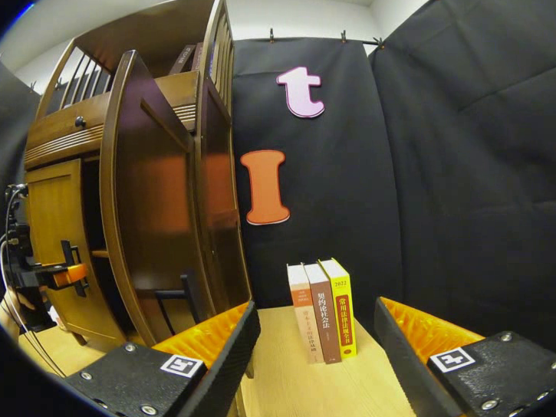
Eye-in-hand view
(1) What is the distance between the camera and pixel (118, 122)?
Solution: About 13.2cm from the camera.
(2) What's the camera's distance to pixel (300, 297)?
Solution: Close to 47.8cm.
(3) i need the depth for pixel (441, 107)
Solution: The depth is 66.5cm.
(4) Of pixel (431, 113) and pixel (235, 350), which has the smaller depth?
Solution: pixel (235, 350)
